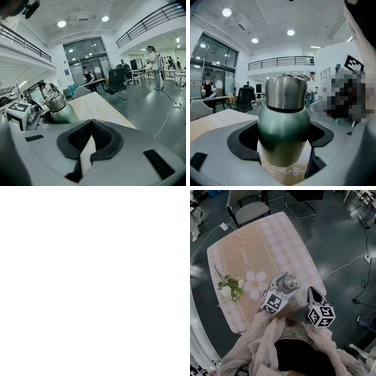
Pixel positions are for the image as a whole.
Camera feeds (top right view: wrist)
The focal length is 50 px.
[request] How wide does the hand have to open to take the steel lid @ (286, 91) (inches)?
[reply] Roughly 2.6 inches.
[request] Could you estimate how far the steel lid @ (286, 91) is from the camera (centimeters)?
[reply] Roughly 7.9 centimeters.
